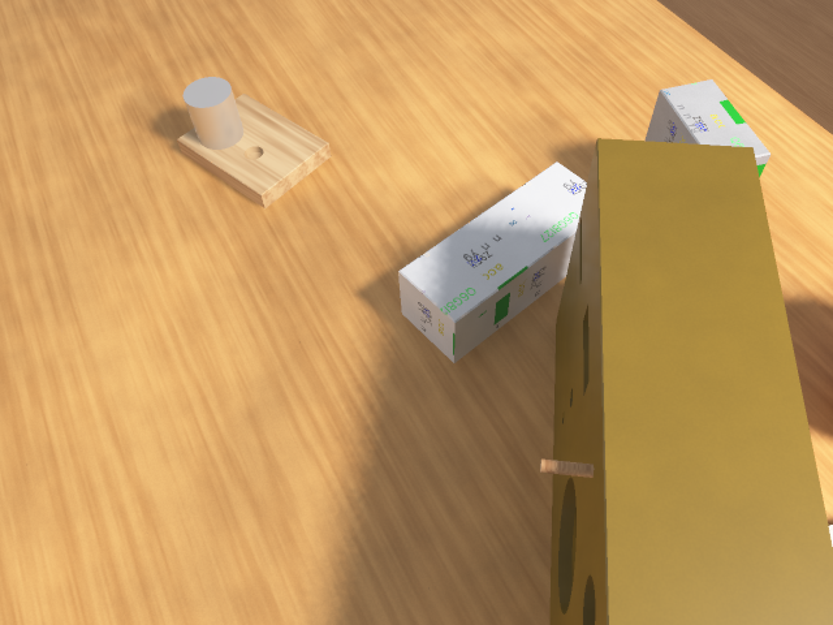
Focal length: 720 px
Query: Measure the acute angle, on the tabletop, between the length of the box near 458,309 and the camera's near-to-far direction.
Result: 52°
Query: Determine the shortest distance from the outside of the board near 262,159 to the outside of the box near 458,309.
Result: 0.127 metres
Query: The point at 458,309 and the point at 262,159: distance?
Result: 0.197 metres
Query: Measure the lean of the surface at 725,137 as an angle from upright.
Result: 90°
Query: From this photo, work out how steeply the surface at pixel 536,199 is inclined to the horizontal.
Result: 0°
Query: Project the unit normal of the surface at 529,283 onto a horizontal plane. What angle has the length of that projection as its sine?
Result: 90°
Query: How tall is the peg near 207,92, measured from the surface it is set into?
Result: 0.036 metres
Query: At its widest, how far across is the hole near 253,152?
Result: 0.013 metres
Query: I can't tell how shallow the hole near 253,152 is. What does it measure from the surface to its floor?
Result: 0.005 metres
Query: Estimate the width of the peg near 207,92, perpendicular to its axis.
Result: 0.032 metres
